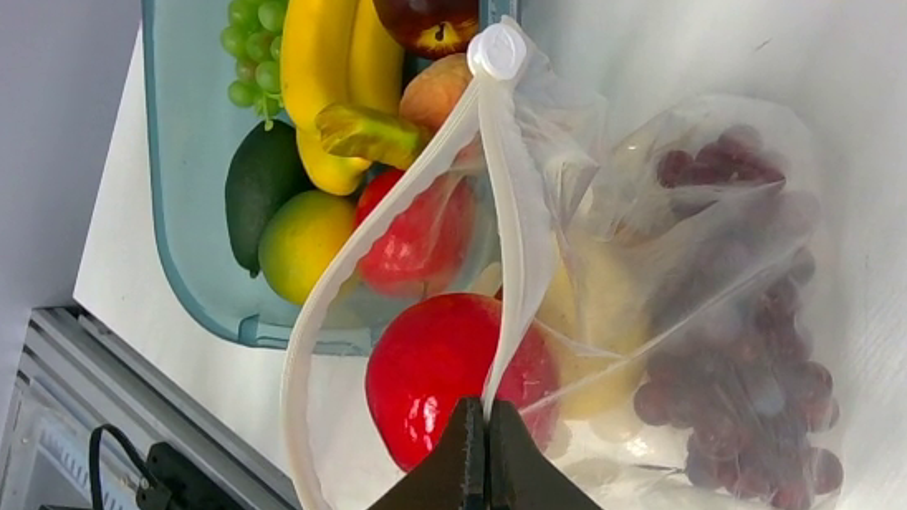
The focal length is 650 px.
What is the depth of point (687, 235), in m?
0.314
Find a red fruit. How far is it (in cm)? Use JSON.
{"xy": [431, 358], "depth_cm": 23.2}
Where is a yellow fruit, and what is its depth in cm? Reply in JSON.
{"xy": [313, 226], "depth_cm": 38.2}
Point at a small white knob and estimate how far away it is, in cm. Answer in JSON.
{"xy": [497, 52], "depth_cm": 18.5}
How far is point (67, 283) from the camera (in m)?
0.645
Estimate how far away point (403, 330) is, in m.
0.244
